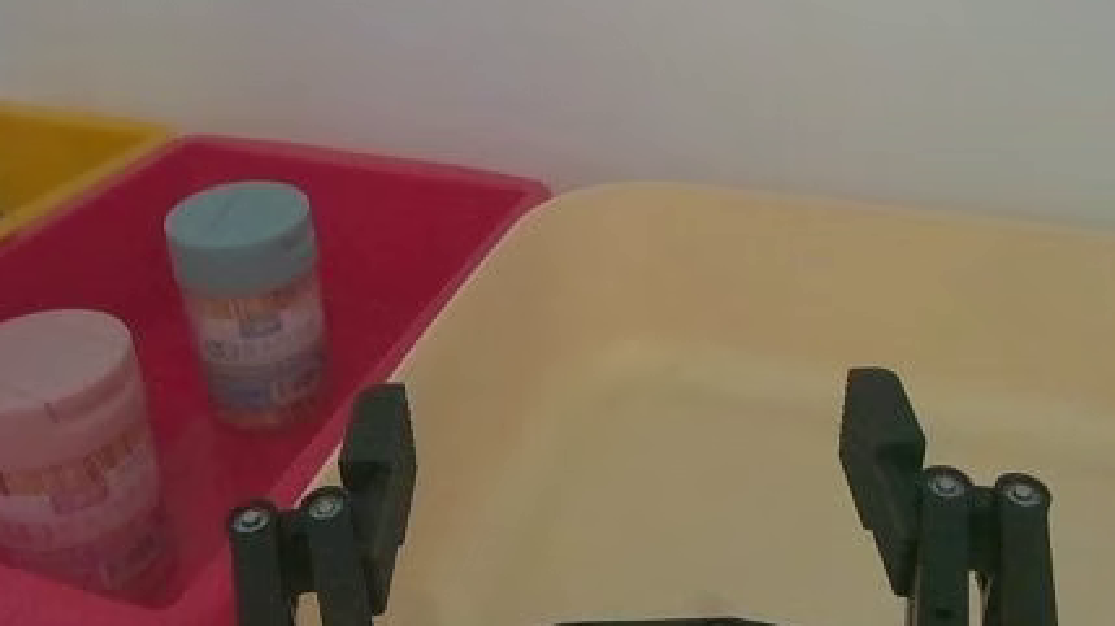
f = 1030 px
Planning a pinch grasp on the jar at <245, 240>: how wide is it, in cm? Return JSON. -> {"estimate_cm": 4.3}
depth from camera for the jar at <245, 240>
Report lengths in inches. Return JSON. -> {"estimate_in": 13.3}
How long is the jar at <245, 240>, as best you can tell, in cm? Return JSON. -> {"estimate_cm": 8.8}
